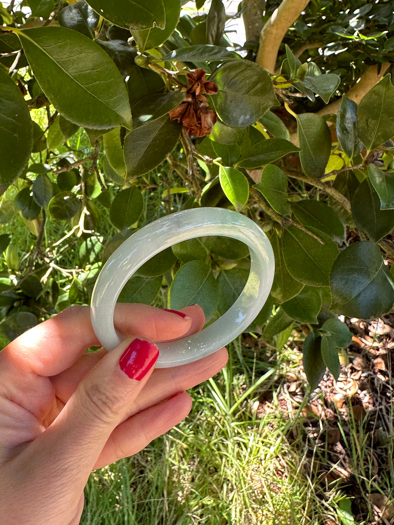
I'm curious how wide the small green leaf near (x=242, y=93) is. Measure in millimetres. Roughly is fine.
37
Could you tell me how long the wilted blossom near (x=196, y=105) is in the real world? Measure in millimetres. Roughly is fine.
39
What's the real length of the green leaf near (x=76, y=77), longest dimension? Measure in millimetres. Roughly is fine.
71
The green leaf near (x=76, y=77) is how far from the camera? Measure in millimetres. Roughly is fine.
341
